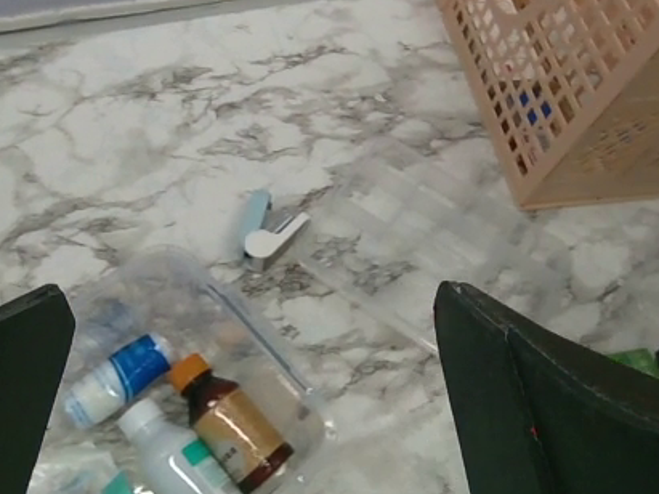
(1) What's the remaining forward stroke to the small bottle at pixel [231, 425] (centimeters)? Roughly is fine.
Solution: about 8 cm
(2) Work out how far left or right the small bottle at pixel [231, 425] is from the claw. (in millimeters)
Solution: left by 25 mm
